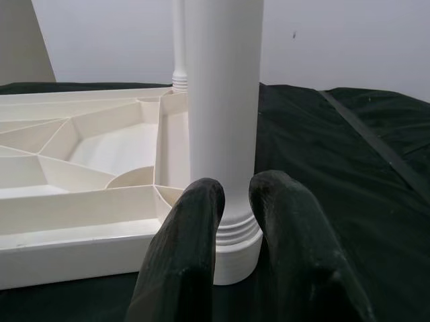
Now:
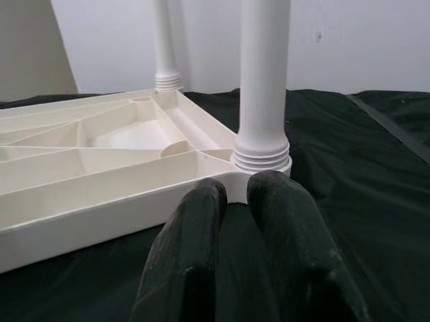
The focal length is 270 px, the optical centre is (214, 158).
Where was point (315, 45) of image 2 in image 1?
[291, 42]
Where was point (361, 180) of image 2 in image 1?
[320, 168]
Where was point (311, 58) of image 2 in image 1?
[287, 54]
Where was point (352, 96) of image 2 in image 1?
[324, 93]
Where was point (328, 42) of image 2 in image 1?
[303, 40]
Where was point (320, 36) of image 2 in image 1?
[294, 35]
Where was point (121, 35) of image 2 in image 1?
[102, 22]
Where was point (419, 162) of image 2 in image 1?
[373, 154]
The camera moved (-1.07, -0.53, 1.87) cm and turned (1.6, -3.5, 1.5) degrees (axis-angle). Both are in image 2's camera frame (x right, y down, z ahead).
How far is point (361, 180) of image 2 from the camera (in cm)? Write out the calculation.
Same point in image 1: (320, 168)
Lens distortion: small
With the camera's turn undone = (320, 168) rotated by (-1.6, 3.5, -1.5) degrees = (340, 173)
Parallax in x = 340 − 361 = -21 px
Pixels from centre = 340 − 214 = 126 px
Depth = (focal length × move right − pixels from centre × move ahead) / parallax = (270 × (-1.07) − 126 × 1.87) / (-21) = (-288.9 − 235.62) / (-21) = -524.52 / (-21) = 25.0 cm
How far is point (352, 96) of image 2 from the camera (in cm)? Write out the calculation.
Same point in image 1: (324, 93)
Lens distortion: small
With the camera's turn undone = (324, 93) rotated by (-1.6, 3.5, -1.5) degrees = (341, 96)
Parallax in x = 341 − 352 = -11 px
Pixels from centre = 341 − 214 = 127 px
Depth = (focal length × move right − pixels from centre × move ahead) / parallax = (270 × (-1.07) − 127 × 1.87) / (-11) = (-288.9 − 237.49) / (-11) = -526.39 / (-11) = 47.9 cm
